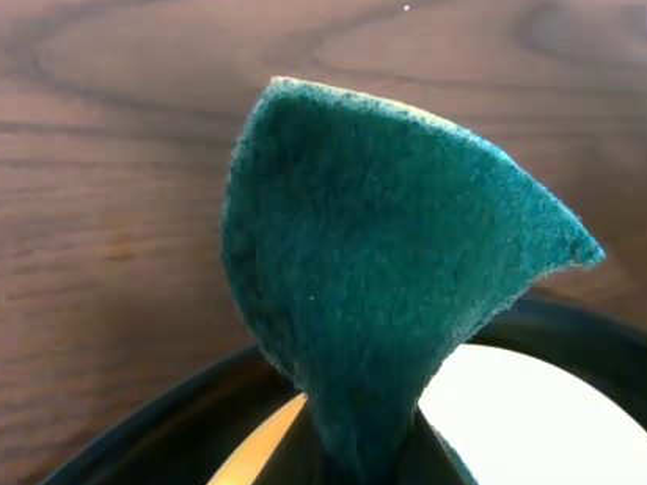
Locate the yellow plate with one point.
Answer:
(562, 448)

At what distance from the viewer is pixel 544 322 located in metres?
0.181

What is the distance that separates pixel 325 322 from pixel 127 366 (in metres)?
0.105

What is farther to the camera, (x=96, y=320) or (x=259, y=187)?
(x=96, y=320)

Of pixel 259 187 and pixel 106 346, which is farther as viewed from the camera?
pixel 106 346

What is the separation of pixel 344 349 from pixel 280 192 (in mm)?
26

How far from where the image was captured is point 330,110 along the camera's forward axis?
0.078 meters

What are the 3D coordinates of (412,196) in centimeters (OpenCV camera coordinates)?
(1.4, -0.7, 7.8)

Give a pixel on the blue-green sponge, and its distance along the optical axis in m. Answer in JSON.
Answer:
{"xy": [372, 259], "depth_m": 0.078}

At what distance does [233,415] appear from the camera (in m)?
0.149

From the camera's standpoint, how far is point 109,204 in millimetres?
181

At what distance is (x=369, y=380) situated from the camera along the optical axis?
0.256ft

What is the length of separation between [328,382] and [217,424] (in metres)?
0.081

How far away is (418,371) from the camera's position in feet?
0.259

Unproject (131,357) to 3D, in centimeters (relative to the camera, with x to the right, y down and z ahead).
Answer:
(-5.9, 3.6, 16.2)

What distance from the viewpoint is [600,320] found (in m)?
0.184

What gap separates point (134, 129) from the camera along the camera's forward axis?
0.196m

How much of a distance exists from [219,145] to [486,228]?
5.64 inches
